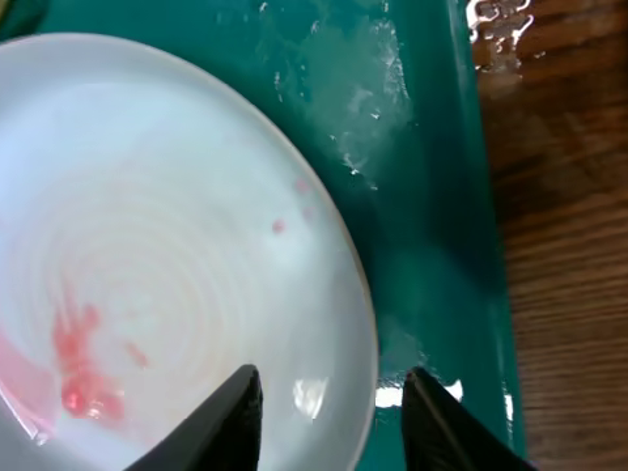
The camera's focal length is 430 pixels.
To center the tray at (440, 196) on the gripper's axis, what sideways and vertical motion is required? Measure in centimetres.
Right: 3.3 centimetres, up: 2.8 centimetres.
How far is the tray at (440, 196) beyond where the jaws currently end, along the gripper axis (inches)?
About 1.9 inches.
